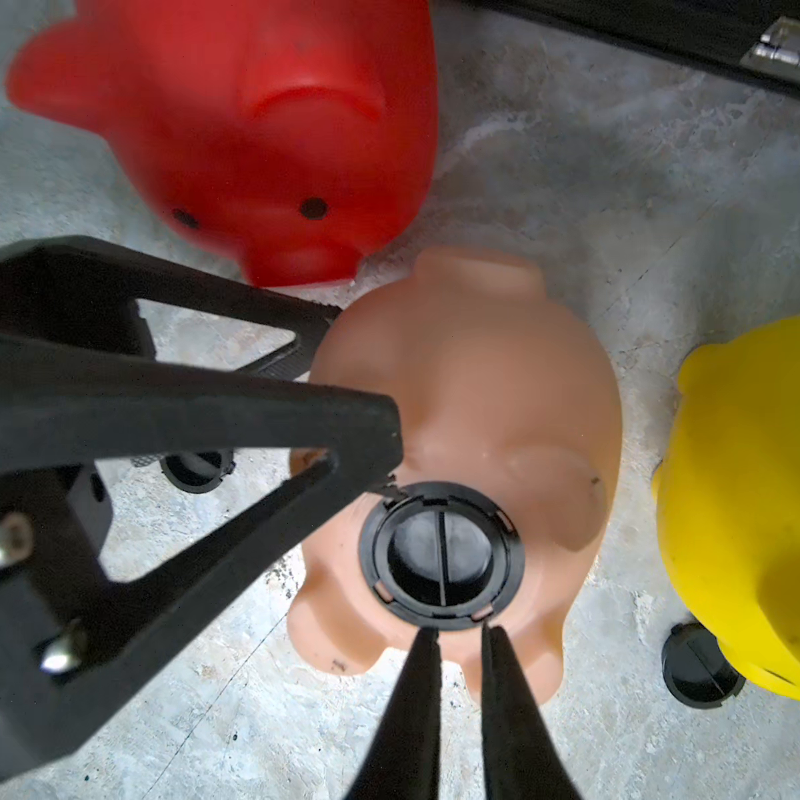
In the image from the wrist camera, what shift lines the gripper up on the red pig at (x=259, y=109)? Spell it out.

left two inches, then up four inches

